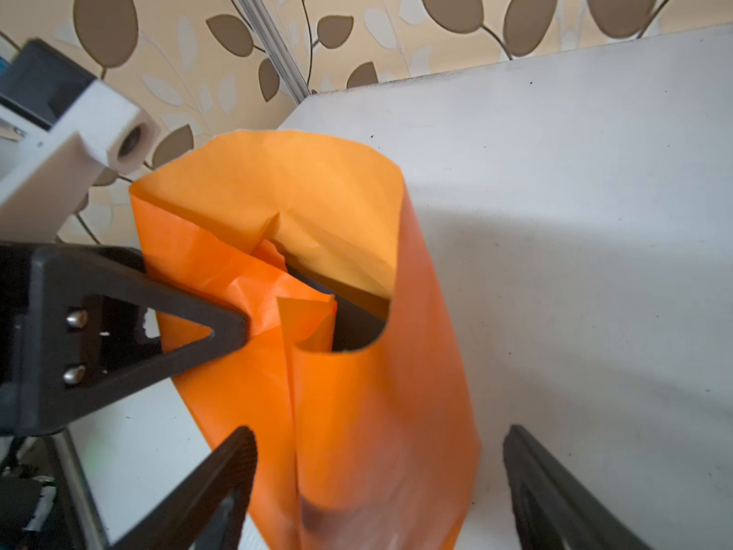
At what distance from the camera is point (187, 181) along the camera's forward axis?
153mm

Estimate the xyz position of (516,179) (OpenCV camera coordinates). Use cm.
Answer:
(16.0, -9.5, 31.7)

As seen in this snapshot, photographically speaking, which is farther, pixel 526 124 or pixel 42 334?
pixel 526 124

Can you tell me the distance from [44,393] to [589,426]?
10.51 inches

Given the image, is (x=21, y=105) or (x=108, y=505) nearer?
(x=21, y=105)

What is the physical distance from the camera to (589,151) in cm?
29.7

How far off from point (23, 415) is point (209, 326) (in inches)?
2.51

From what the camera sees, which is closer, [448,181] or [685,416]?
[685,416]

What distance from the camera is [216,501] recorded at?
0.256 ft

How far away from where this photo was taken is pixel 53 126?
140mm

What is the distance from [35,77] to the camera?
13.8 centimetres

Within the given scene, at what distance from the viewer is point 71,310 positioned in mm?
123

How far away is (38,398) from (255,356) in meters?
0.074

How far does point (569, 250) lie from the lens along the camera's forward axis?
24.9cm

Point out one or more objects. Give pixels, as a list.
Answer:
- black gift box (352, 323)
- paper (358, 429)

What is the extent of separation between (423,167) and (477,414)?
289 mm

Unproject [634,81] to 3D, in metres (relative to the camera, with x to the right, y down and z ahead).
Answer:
(0.299, -0.202, 0.325)

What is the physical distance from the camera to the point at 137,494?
302mm
